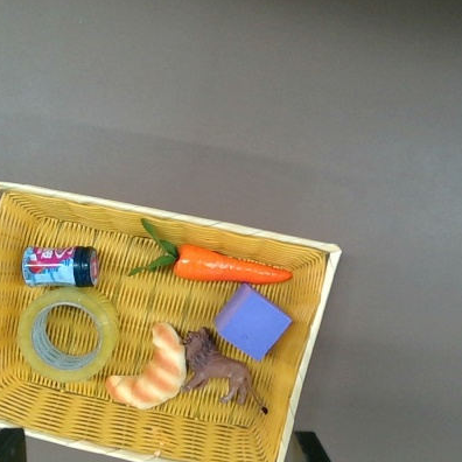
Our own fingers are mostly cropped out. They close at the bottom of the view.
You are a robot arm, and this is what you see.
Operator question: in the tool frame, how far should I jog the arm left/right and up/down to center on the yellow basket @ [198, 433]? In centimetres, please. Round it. 2 to the right / 18 down
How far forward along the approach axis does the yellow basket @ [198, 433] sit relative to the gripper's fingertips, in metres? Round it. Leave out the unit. 0.39
